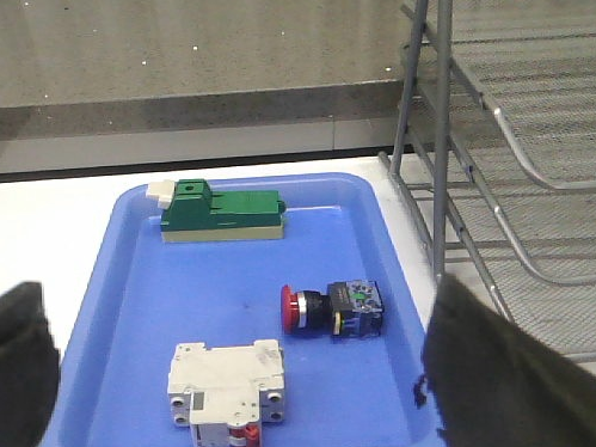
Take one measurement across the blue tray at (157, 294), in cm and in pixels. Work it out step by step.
Physical span ≈ 25.6 cm
Edge pixels: (72, 333), (417, 317)
Span in the image = sqrt((417 - 72)^2 + (333 - 317)^2) = 345 px
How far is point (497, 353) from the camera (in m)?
0.086
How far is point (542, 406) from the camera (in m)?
0.076
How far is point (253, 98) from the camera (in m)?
0.651
